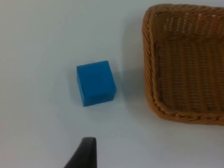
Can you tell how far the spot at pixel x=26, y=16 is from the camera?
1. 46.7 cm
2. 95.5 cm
1. 46.7 cm

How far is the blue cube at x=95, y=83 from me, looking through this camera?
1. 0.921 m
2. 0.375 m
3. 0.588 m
2. 0.375 m

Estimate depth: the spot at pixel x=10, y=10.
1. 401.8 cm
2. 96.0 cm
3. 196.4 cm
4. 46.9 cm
4. 46.9 cm

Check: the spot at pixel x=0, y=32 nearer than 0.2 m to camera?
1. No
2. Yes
1. No

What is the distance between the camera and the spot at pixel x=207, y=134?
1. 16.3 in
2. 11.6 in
1. 16.3 in

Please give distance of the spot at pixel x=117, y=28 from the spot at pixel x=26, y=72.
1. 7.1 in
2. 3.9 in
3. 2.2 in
1. 7.1 in

